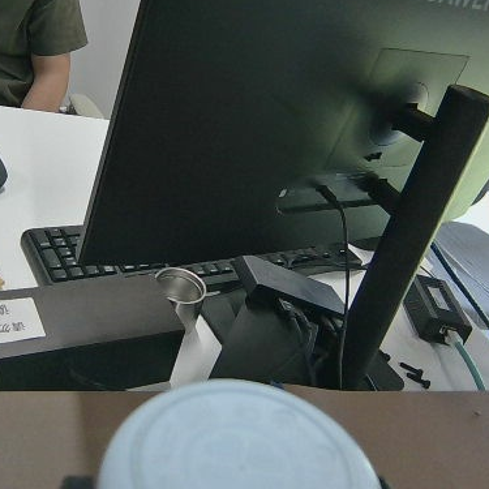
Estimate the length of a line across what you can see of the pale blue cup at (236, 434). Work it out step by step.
Real size ≈ 6.1 cm
Edges: (114, 434), (348, 434)
Size in pixels = 348 - 114 = 234 px
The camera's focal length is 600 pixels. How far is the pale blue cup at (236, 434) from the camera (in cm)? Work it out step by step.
Depth = focal length × real size / size in pixels = 600 × 6.1 / 234 = 15.6 cm
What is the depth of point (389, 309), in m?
0.554
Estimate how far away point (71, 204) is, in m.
0.817
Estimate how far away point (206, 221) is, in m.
0.522
